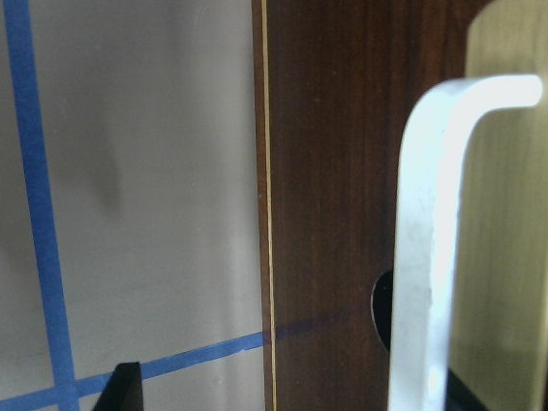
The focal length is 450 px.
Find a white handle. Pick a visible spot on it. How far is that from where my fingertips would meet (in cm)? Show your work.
Where the fingertips would meet: at (275, 369), depth ≈ 16.0 cm
White handle: at (443, 119), depth ≈ 9.8 cm
Ahead = object depth - fingertip depth = 9.8 - 16.0 = -6.2 cm
Right of the fingertips ≈ 3.2 cm
Down from the fingertips ≈ -7.7 cm
Distance = √(ahead² + right² + down²) = √((-6.2)² + 3.2² + (-7.7)²) = 10.4 cm
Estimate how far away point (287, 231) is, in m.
0.236
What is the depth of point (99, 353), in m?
0.235
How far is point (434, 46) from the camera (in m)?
0.138
